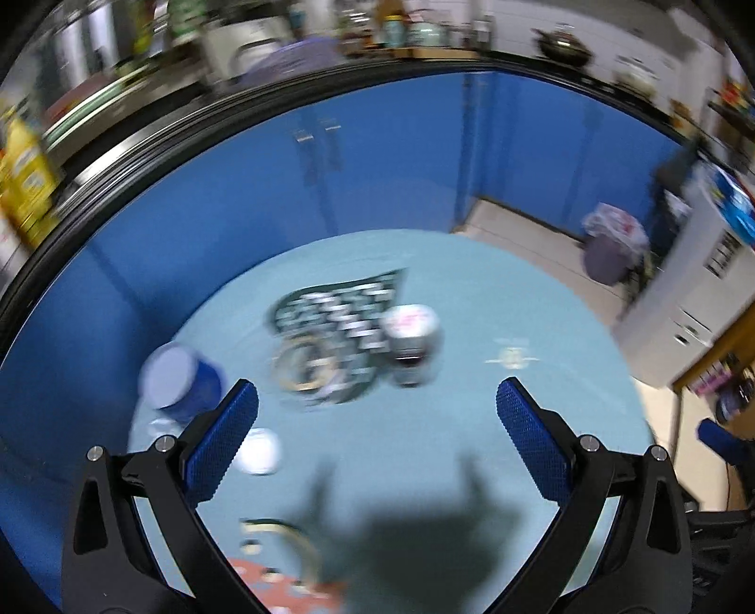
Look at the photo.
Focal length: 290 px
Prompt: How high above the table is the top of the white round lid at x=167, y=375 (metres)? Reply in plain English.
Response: It reaches 0.051 m.

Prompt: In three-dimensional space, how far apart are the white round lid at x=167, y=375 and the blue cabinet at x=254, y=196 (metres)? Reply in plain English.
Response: Straight line: 0.289 m.

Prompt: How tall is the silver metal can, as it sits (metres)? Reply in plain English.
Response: It stands 0.070 m high.

